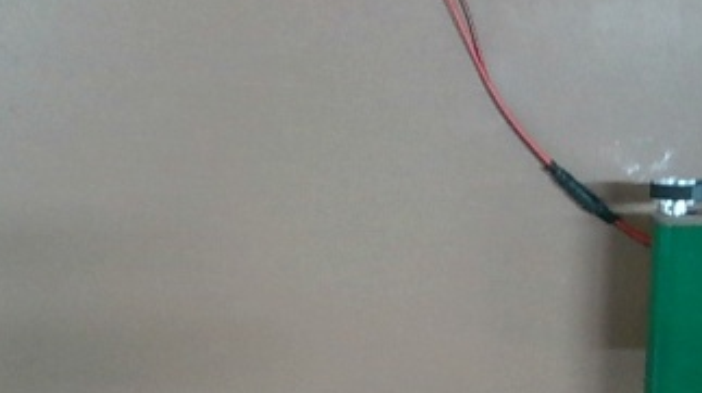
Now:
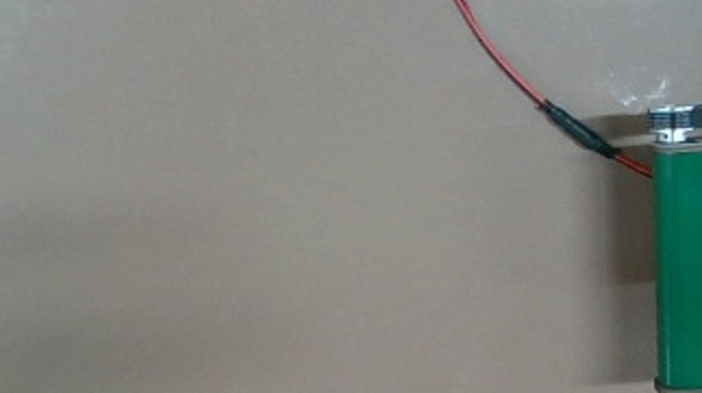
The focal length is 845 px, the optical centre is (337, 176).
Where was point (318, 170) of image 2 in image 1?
[323, 210]
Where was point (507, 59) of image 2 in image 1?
[517, 118]
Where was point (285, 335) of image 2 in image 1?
[275, 371]
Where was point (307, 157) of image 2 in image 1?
[313, 196]
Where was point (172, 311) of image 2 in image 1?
[165, 337]
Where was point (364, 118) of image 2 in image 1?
[372, 163]
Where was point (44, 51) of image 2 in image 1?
[64, 69]
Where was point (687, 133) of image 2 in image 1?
[688, 206]
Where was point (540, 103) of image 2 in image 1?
[545, 163]
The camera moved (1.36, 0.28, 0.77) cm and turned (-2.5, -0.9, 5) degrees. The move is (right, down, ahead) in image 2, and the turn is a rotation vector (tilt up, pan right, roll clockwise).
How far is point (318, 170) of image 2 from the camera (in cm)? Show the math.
Match in image 1: (323, 210)
Lens distortion: small
With the camera's turn undone = (323, 210) rotated by (2.5, 0.9, -5) degrees = (338, 174)
Disparity in x = 338 - 318 = 20 px
Pixels from centre = 338 - 337 = 1 px
Depth = (focal length · move right - pixels from centre · move ahead) / disparity = (845 · 1.36 - 1 · 0.77) / 20 = (1149.2 - 0.77) / 20 = 1148.43 / 20 = 57.4 cm
